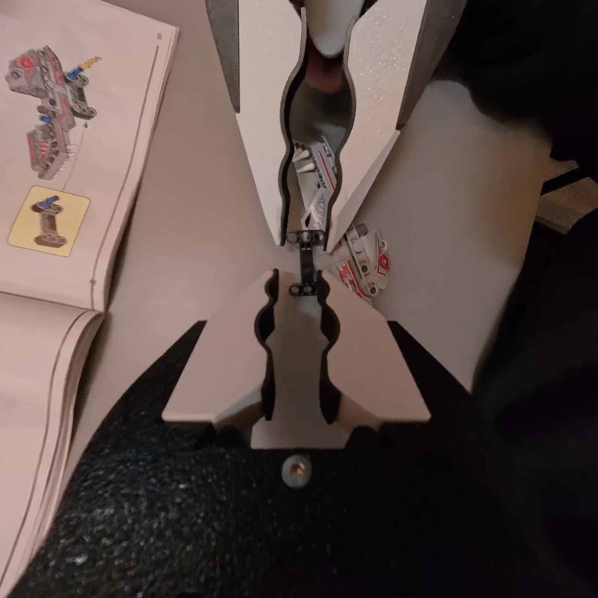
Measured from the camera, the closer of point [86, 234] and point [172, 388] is point [172, 388].
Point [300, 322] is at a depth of 178 mm.
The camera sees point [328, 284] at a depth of 119 mm.
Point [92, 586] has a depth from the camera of 37 mm.
